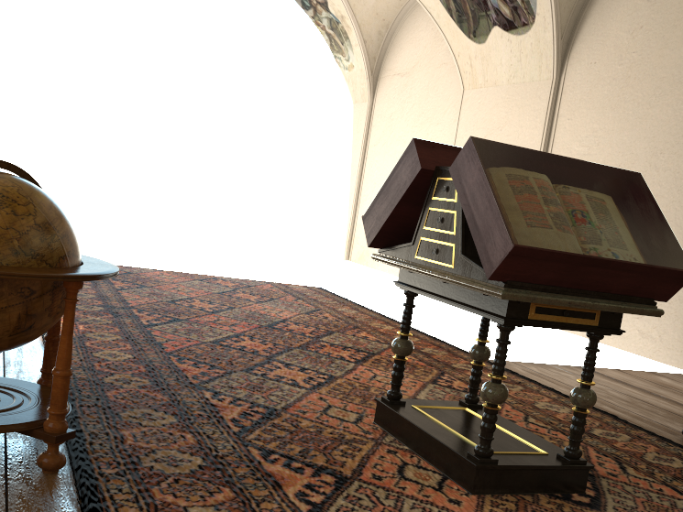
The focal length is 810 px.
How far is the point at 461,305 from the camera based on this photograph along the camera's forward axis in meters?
4.71

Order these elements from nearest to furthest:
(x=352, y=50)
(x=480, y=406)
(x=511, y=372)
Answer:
1. (x=480, y=406)
2. (x=511, y=372)
3. (x=352, y=50)

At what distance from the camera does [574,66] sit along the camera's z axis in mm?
13714

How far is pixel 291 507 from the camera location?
385 centimetres

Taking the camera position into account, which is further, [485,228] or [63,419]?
[485,228]

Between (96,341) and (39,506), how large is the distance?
3487mm

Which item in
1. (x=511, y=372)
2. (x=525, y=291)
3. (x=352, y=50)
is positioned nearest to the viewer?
(x=525, y=291)

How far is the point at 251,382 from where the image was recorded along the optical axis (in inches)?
247

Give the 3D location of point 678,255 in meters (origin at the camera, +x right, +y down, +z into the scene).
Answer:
(1.91, -0.01, 4.51)

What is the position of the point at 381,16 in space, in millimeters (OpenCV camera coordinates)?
(998, -5862, 20124)

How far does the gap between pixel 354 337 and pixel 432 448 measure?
4294 mm

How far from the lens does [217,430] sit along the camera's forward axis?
193 inches

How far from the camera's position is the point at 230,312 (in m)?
9.56

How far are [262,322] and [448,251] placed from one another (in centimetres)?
476

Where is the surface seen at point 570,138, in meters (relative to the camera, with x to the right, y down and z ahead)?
(3.85, -1.97, 13.56)

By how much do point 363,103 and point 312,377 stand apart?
51.6ft

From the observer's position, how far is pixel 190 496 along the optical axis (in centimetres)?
382

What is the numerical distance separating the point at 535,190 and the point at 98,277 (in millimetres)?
2298

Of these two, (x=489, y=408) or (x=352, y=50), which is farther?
(x=352, y=50)

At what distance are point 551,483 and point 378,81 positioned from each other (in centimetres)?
1755

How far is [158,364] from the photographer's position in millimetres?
6385

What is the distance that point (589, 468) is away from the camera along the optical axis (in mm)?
4675
